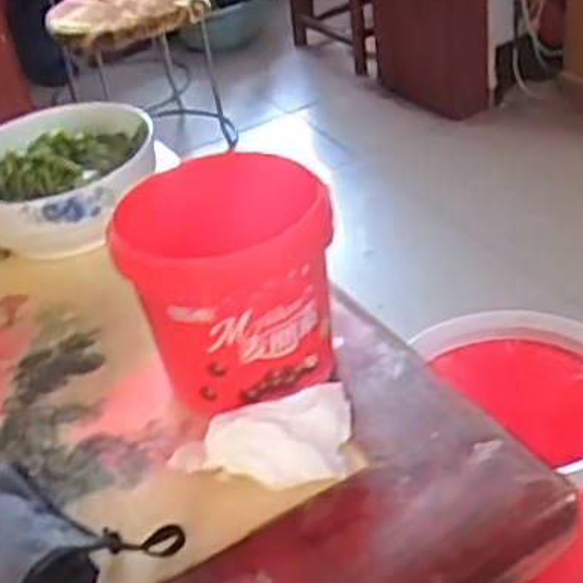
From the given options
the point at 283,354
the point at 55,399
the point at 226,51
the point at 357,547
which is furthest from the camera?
the point at 226,51

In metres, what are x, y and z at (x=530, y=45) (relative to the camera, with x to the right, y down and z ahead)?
(0.470, -0.486, 1.897)

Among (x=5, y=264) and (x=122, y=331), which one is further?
(x=5, y=264)

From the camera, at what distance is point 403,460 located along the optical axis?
1.755 ft

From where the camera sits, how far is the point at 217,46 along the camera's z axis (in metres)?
2.325

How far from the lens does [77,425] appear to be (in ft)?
1.973

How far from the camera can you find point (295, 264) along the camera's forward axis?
1.740 feet

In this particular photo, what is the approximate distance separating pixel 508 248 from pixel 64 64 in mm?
1323

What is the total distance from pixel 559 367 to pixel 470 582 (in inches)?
19.83

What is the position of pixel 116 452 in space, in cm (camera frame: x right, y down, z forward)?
(-10.9, 10.1, 57.4)

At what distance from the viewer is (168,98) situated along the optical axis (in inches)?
91.74

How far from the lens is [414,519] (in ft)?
1.636

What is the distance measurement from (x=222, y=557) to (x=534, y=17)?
1.591m

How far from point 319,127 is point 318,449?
63.09 inches

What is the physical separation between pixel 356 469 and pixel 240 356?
0.093m

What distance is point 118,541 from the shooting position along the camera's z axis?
0.485 metres

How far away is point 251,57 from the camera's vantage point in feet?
7.898

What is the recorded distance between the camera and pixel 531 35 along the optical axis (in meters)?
1.881

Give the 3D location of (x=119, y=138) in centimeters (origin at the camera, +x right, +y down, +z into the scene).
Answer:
(-15.8, -14.1, 85.3)

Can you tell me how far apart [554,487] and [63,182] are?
48.5 centimetres

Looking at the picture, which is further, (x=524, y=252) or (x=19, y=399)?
(x=524, y=252)

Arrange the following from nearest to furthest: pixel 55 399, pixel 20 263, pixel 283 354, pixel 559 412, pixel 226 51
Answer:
pixel 283 354 → pixel 55 399 → pixel 20 263 → pixel 559 412 → pixel 226 51

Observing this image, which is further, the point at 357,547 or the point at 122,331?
the point at 122,331
